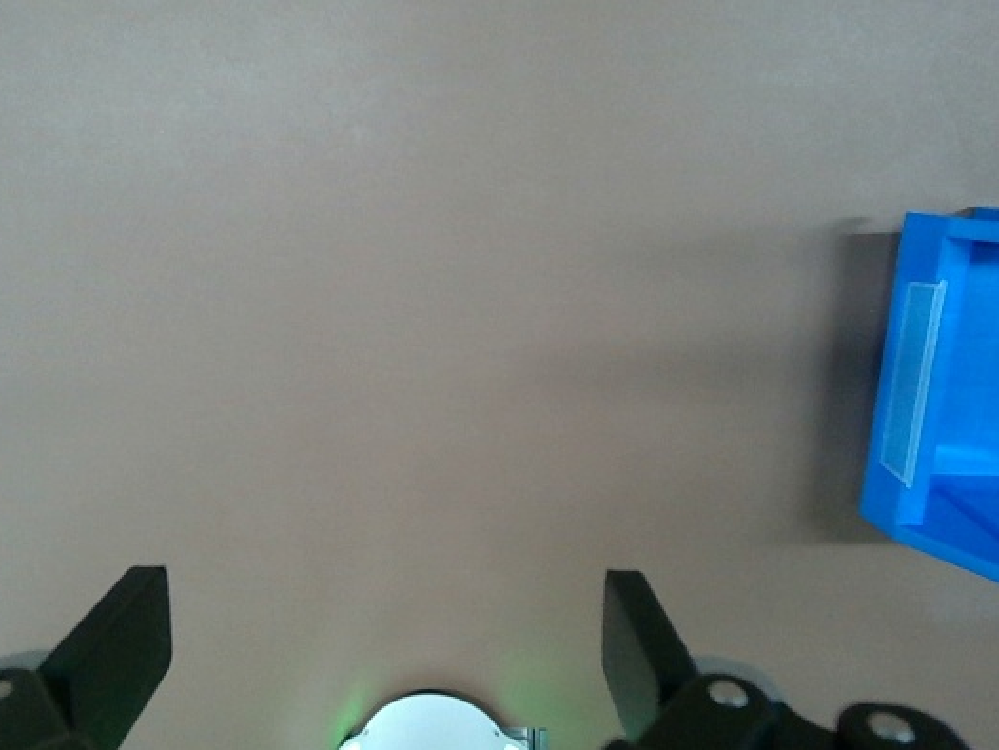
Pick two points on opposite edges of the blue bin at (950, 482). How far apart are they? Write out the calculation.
Physical size ≈ 24.5 cm
Edge pixels: (948, 217), (948, 560)
Size in pixels = 560 - 217 = 343 px
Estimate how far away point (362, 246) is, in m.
0.606
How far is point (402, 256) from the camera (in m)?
0.604
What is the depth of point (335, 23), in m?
0.565
